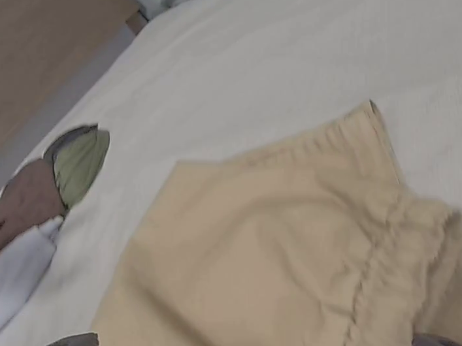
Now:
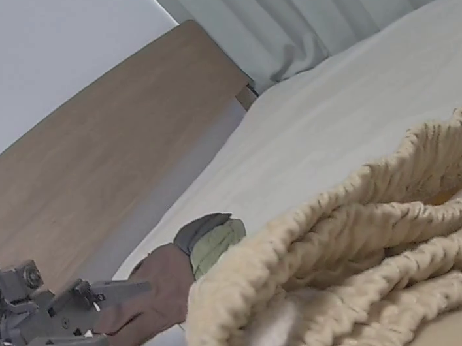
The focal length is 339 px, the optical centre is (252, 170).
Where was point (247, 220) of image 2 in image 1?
[113, 129]
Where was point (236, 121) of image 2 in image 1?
[122, 47]
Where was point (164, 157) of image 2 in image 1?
[46, 82]
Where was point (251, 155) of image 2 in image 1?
[129, 74]
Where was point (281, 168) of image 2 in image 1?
[151, 81]
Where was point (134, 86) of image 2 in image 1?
[17, 8]
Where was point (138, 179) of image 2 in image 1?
[19, 104]
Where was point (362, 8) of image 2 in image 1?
out of view
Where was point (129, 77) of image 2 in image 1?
out of view
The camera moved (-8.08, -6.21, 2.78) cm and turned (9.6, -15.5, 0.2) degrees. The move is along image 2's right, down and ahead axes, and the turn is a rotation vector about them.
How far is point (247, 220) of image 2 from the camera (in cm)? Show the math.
In image 1: (113, 129)
Lens distortion: too large to triangulate
Estimated depth ≈ 64.1 cm
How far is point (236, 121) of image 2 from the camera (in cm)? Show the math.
In image 1: (122, 47)
Lens distortion: too large to triangulate
Estimated depth ≈ 141.5 cm
